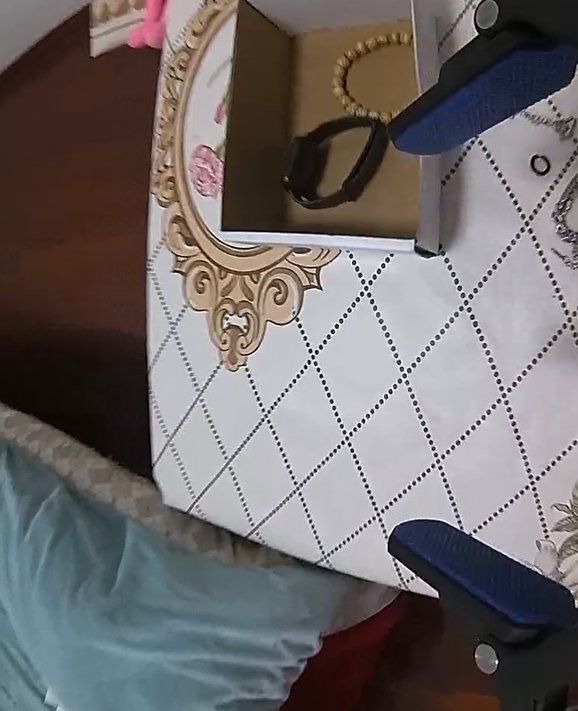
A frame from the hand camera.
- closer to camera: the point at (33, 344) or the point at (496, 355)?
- The point at (496, 355).
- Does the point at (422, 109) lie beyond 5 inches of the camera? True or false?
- False.
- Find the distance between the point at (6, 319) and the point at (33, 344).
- 8.7 inches.
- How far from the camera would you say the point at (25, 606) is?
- 13.3 inches.
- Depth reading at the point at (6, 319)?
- 54.9 inches.
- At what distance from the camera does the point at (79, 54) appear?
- 41.6 inches.
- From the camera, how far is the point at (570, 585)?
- 9.5 inches.
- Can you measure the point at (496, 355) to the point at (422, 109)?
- 7.9 inches.
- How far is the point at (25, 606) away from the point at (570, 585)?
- 18.9 inches.
